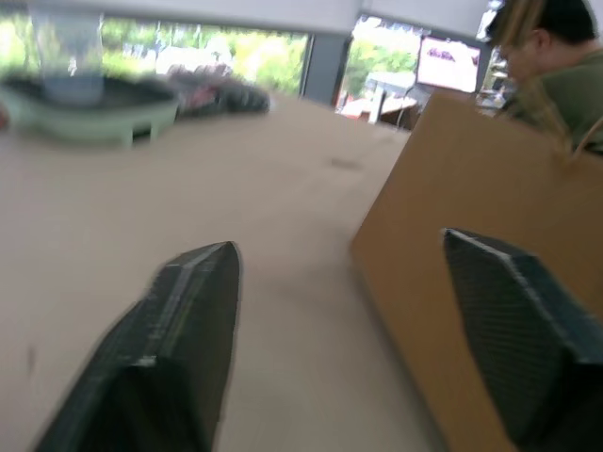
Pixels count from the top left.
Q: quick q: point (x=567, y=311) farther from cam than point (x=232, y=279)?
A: no
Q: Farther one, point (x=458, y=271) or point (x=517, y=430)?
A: point (x=458, y=271)
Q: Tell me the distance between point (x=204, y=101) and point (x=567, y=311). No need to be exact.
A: 55 cm
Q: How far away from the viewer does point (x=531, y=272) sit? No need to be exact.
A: 7 cm
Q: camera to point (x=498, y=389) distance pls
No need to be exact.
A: 7 cm
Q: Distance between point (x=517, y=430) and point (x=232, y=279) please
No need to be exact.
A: 7 cm
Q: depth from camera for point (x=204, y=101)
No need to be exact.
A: 54 cm
